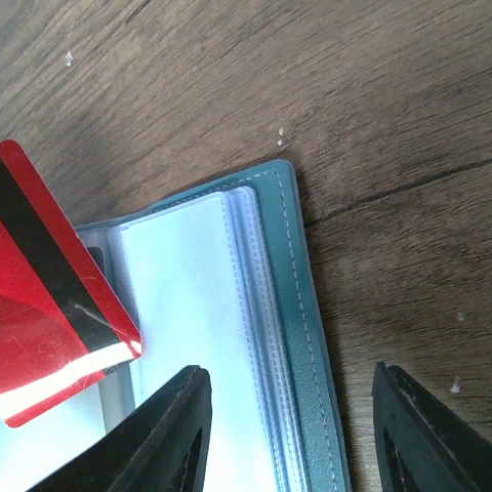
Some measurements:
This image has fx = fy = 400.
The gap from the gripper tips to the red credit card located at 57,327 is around 0.086 metres.
